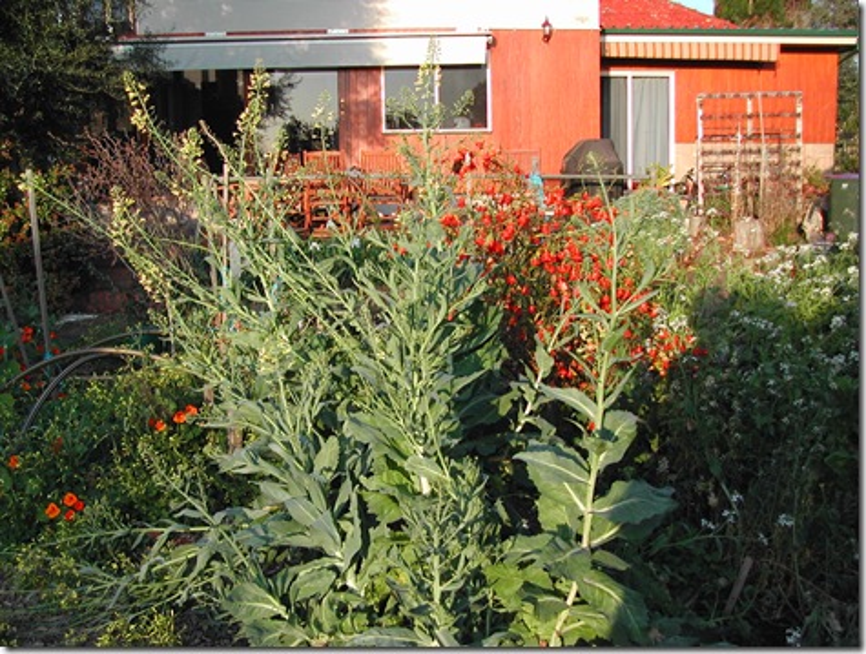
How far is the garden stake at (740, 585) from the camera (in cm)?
325.0
